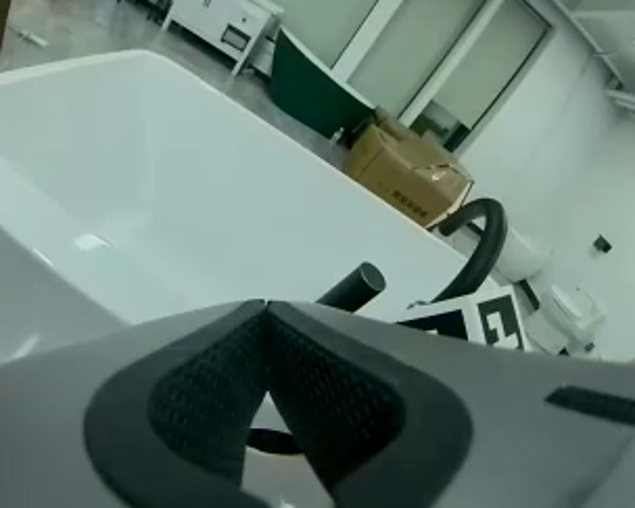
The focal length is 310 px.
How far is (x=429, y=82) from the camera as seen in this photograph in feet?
10.713

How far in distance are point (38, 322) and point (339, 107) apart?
9.916 feet

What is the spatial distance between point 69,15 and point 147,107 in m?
2.260

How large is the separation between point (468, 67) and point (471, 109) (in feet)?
1.699

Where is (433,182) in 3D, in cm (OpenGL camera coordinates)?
(91.2, 51.4, -240.0)

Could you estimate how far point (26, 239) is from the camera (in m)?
0.273

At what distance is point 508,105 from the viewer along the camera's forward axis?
3361 millimetres

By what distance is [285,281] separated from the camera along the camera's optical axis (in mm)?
1132

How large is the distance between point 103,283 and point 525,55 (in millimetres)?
4520

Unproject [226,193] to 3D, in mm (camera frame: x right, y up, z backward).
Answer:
(-283, 181, -949)

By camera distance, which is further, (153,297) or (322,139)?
(322,139)

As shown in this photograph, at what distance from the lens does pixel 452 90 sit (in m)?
3.343

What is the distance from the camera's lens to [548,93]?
10.598 feet

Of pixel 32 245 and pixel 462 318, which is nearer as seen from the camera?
pixel 462 318

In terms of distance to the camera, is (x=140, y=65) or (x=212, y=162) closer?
(x=140, y=65)

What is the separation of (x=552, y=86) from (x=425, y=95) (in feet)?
5.599

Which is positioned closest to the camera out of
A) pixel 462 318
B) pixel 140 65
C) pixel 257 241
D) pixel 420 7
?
pixel 462 318

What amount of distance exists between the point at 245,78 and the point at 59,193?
2.926m

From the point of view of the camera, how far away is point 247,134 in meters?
0.858

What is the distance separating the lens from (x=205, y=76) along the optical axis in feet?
7.980

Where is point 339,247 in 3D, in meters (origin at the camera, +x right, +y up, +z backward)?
(0.073, 0.019, -1.081)

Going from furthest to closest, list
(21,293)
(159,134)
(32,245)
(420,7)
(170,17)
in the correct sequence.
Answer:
(420,7), (170,17), (159,134), (21,293), (32,245)

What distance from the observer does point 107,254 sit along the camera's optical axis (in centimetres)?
34.3
